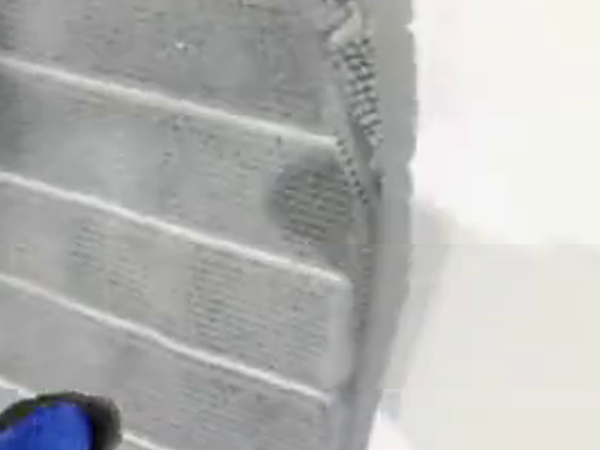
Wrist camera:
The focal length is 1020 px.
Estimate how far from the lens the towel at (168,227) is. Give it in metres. 0.224m
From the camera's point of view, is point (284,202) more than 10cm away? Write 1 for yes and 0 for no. 1
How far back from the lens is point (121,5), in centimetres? 21.9cm
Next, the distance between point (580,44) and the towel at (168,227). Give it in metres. 0.090m
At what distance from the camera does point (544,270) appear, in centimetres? 19.3cm
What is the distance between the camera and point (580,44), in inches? 7.4in
